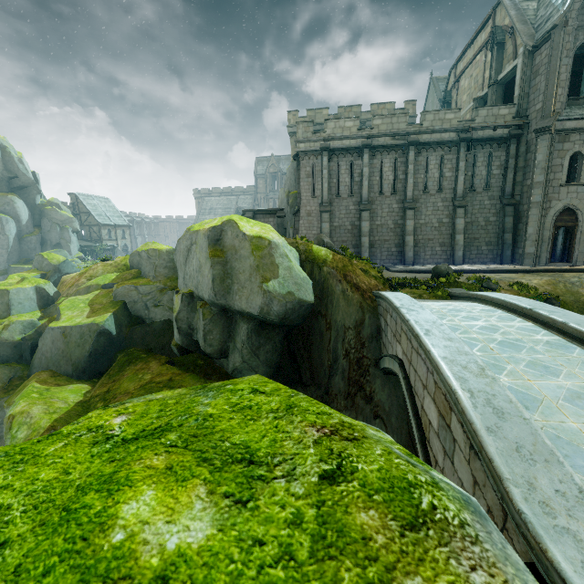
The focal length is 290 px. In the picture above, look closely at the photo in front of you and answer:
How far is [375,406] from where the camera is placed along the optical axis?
10688mm

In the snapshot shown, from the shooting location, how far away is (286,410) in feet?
3.52

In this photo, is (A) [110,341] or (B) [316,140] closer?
(A) [110,341]

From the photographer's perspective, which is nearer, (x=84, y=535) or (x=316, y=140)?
(x=84, y=535)

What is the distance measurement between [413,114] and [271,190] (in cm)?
4197

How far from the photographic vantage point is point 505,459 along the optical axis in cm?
305

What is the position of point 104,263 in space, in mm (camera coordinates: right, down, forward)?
(-13927, -2135, 21688)

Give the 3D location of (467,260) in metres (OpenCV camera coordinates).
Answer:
(13.13, -2.35, 21.83)

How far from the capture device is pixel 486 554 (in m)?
0.71

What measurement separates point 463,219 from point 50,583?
2483 centimetres

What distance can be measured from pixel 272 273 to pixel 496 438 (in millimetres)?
7668

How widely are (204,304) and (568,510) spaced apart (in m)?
10.9

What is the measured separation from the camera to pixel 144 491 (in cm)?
81

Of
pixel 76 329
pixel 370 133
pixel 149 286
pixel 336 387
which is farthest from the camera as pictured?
pixel 370 133

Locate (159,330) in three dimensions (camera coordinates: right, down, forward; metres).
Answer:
(-7.33, 2.14, 16.12)

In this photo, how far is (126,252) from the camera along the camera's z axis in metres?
63.8

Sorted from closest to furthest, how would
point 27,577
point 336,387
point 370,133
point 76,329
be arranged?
1. point 27,577
2. point 336,387
3. point 76,329
4. point 370,133

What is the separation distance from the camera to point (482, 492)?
11.7ft

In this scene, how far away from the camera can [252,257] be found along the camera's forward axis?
33.0 feet

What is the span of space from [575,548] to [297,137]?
2404 centimetres

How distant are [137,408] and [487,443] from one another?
3635mm

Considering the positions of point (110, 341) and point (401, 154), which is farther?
point (401, 154)

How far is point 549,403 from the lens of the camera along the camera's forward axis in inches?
164
